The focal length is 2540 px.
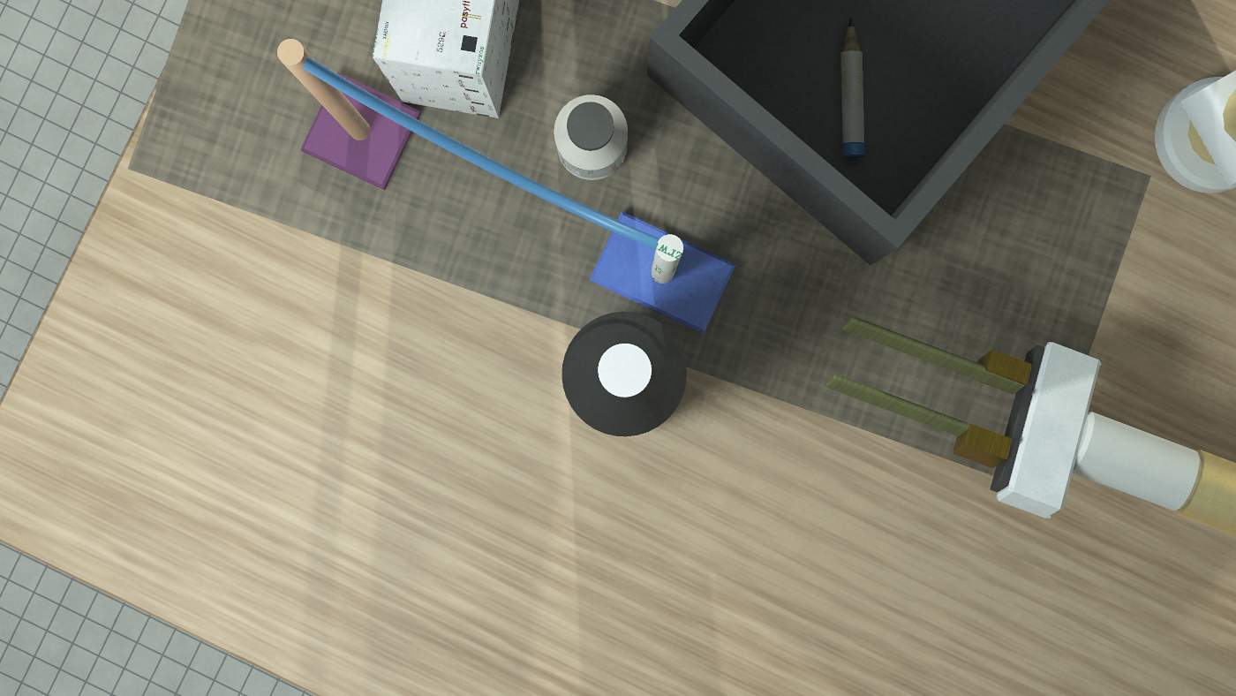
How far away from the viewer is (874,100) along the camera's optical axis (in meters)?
1.728

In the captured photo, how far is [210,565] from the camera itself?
1.722 metres

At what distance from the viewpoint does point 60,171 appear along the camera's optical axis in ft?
8.786

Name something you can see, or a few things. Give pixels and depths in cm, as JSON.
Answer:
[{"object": "bottle", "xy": [624, 374], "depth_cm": 142.5}]

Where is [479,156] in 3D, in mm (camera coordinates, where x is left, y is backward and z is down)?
(81, -1481, -112)

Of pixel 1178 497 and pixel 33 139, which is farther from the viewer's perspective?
pixel 33 139

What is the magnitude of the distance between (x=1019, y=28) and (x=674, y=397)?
39.9 cm

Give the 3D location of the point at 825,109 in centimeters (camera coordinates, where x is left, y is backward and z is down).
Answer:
(-14.1, -172.8, -16.2)

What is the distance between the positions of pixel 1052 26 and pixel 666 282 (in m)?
0.306

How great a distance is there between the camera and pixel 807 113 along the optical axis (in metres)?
1.728

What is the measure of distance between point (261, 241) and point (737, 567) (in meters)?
0.392

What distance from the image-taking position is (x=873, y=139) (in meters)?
1.727

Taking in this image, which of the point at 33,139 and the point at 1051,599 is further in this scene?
the point at 33,139

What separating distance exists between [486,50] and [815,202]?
26.1 centimetres

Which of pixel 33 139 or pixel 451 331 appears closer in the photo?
pixel 451 331

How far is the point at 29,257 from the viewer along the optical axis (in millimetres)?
2675

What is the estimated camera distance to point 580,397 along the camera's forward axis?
152.1 cm

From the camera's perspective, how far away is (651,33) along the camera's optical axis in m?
1.732
